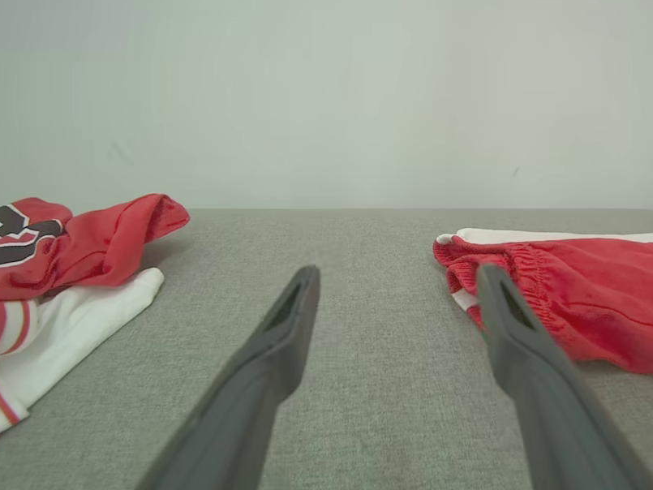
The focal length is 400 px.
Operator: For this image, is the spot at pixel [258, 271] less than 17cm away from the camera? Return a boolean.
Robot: false
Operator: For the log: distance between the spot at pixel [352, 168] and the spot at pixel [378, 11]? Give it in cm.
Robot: 20.4cm
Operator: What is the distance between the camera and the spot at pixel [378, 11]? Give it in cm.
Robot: 48.4cm
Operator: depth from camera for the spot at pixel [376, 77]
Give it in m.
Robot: 0.518m
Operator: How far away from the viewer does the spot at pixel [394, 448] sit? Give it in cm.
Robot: 18.3cm
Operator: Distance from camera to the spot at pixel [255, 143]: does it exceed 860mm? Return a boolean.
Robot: false
